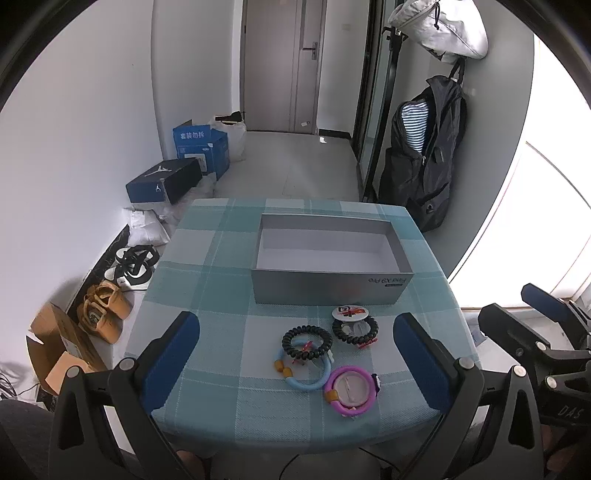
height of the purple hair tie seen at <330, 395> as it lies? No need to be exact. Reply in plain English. The purple hair tie seen at <330, 395> stands 18 mm high.
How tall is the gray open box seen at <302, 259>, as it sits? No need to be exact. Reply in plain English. As it sits, the gray open box seen at <302, 259> is 62 mm tall.
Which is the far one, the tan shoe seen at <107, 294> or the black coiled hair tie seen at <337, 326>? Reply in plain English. Comparing how far the tan shoe seen at <107, 294> and the black coiled hair tie seen at <337, 326> are from the camera, the farther is the tan shoe.
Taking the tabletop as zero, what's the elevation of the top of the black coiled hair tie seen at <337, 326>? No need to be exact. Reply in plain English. The top of the black coiled hair tie seen at <337, 326> is 24 mm above the tabletop.
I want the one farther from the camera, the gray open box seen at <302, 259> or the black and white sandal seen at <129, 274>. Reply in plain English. When the gray open box seen at <302, 259> and the black and white sandal seen at <129, 274> are compared by camera distance, the farther is the black and white sandal.
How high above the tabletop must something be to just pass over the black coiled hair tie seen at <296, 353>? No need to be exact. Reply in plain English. The top of the black coiled hair tie seen at <296, 353> is 26 mm above the tabletop.
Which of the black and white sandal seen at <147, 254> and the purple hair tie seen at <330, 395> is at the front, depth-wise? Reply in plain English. For the black and white sandal seen at <147, 254> versus the purple hair tie seen at <330, 395>, closer to the camera is the purple hair tie.
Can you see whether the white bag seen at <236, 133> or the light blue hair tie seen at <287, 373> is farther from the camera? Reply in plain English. As for the white bag seen at <236, 133> and the light blue hair tie seen at <287, 373>, the farther away is the white bag.
